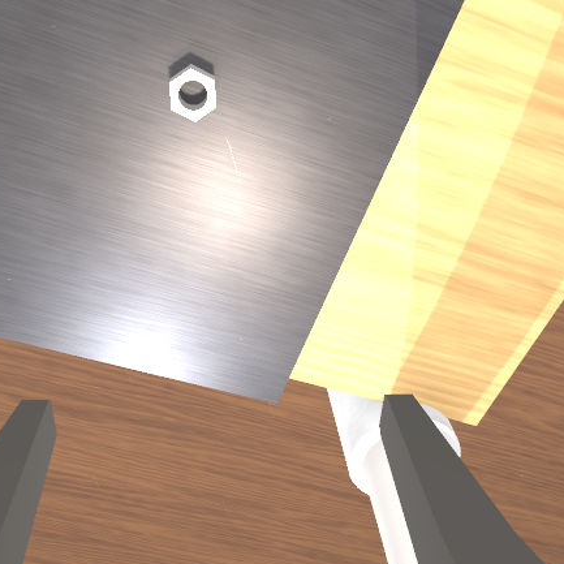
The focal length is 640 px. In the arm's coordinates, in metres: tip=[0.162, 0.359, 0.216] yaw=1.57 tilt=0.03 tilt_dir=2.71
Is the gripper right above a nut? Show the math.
Nut: pixel (189, 108)
Where the gripper would land: (209, 85)
Error right in the picture: about -0.012 m
Error up in the picture: about -0.014 m
Picture right, in the arm's axes = (cos(yaw), sin(yaw)) = (cos(1.57), sin(1.57)) = (0.001, 1.000)
Picture up, in the arm's axes = (-sin(yaw), cos(yaw)) = (-1.000, 0.001)
Move = error right * picture right + error up * picture up = -0.012 * (0.001, 1.000) + (-0.014) * (-1.000, 0.001) = (0.014, -0.012) m
Target = tip + move = (0.162, 0.359) + (0.014, -0.012) = (0.176, 0.347) m
Distance to move = sqrt(0.014^2 + (-0.012)^2) = 0.018 m
Lined up (within 0.02 m)? 0.018 < 0.02, so yes
